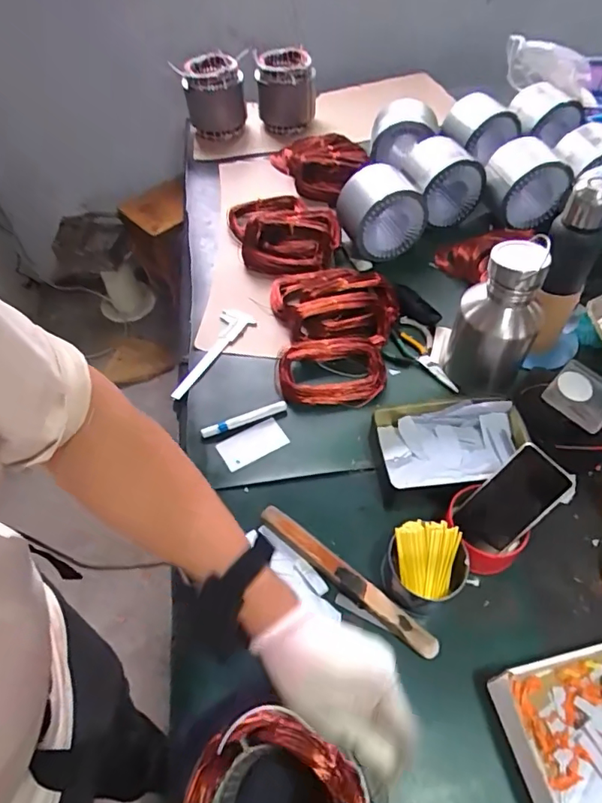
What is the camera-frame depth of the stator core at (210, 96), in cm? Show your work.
Edges: (216, 51), (216, 140)
Physical size across the line of sight ≈ 23.0 cm
Apparent size = 140 - 51 = 89 px
Focal length ≈ 510 px
Depth = focal length × physical size / apparent size = 510 × 23.0 / 89 = 131.8 cm
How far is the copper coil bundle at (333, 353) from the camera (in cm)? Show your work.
Edges: (276, 372), (386, 372)
Physical size across the line of sight ≈ 18.7 cm
Apparent size = 386 - 276 = 110 px
Depth = focal length × physical size / apparent size = 510 × 18.7 / 110 = 86.7 cm
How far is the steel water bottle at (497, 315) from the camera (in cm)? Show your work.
Edges: (523, 240), (474, 395)
Physical size across the line of sight ≈ 24.8 cm
Apparent size = √((523 - 474)² + (395 - 240)²) = 163 px
Depth = focal length × physical size / apparent size = 510 × 24.8 / 163 = 77.6 cm
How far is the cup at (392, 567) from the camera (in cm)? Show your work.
Edges: (380, 571), (469, 571)
Physical size across the line of sight ≈ 11.3 cm
Apparent size = 469 - 380 = 89 px
Depth = focal length × physical size / apparent size = 510 × 11.3 / 89 = 64.8 cm
